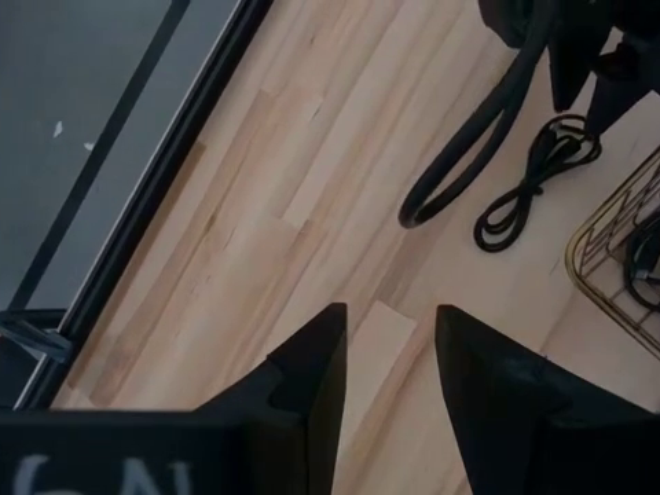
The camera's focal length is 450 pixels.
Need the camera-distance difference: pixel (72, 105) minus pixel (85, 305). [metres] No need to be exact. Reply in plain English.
It's 1.3 m farther away.

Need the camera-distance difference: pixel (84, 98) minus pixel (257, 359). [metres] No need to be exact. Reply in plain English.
It's 1.3 m farther away.

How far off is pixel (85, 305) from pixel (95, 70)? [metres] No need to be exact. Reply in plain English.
Roughly 1.6 m.

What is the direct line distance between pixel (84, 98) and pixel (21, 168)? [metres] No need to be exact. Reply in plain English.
About 0.4 m.

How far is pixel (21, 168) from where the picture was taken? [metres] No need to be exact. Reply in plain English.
It's 1.8 m away.

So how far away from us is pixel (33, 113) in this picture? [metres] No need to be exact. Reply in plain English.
I'd say 1.8 m.

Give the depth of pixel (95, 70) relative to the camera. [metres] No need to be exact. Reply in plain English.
About 1.7 m from the camera.

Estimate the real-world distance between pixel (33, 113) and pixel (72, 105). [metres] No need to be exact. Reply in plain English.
Close to 0.2 m.

